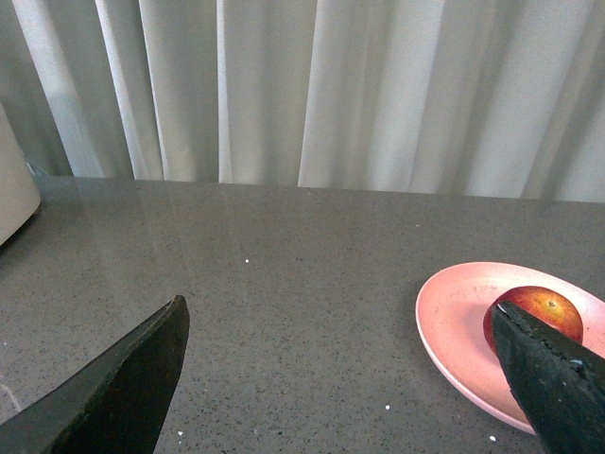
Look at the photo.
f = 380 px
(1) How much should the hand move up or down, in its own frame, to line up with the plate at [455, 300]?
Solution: down: 22.6 centimetres
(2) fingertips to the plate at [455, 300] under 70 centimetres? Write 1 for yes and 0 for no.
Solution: 1
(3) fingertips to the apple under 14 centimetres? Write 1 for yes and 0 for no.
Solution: 0
